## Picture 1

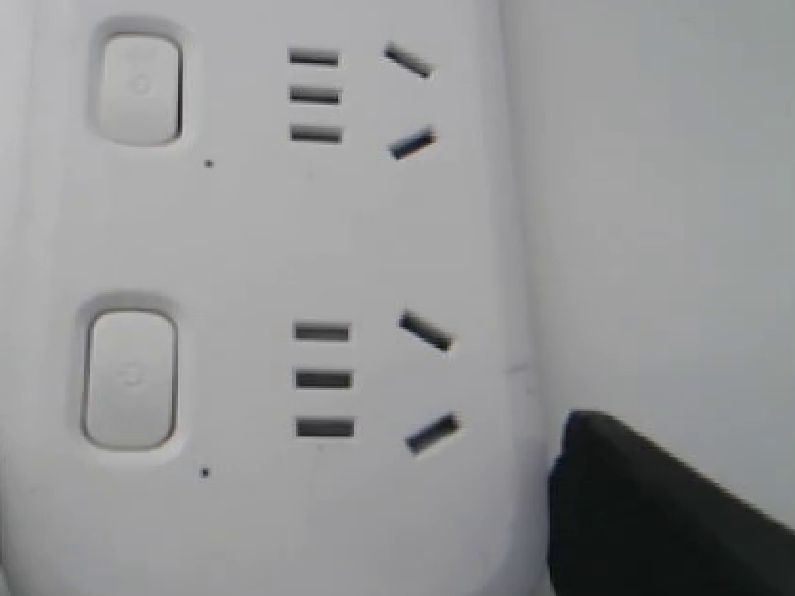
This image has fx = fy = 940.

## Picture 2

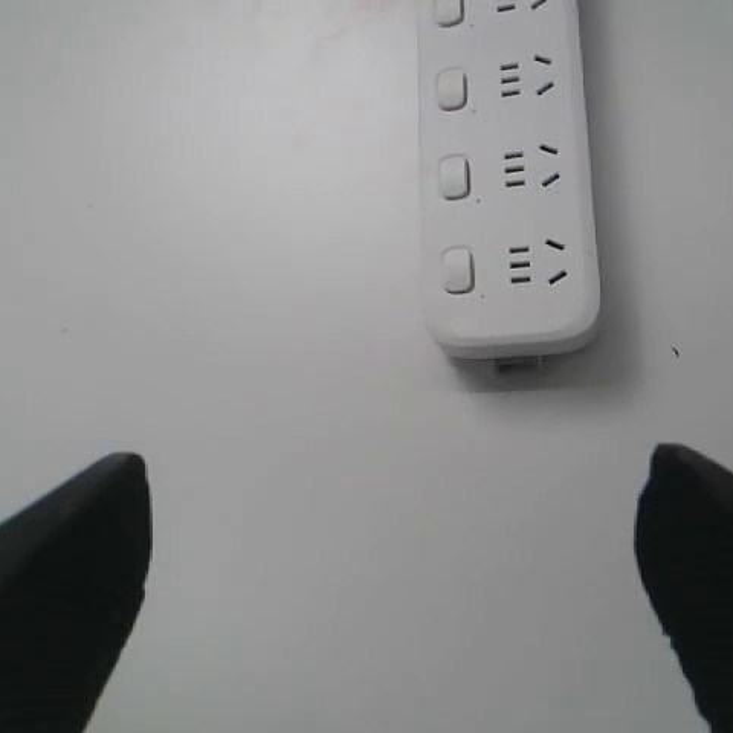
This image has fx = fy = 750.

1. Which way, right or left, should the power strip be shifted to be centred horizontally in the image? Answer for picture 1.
right
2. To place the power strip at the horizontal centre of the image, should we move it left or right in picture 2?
left
